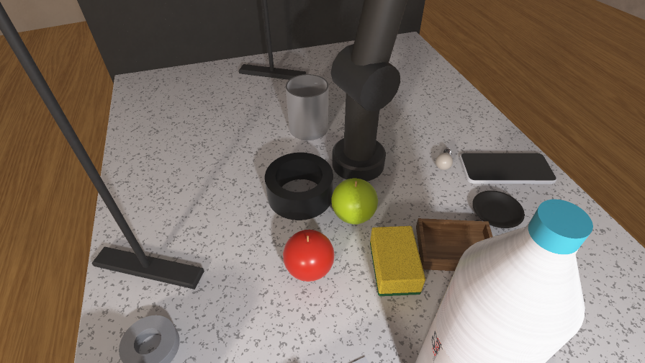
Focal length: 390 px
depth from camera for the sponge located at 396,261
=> ~20.9 inches
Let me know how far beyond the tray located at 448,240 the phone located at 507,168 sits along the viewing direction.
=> ~4.1 inches
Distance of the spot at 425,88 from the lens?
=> ~35.4 inches
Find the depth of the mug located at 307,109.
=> ~28.3 inches
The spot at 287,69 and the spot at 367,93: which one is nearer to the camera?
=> The spot at 367,93
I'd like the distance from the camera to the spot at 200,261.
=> ~22.7 inches
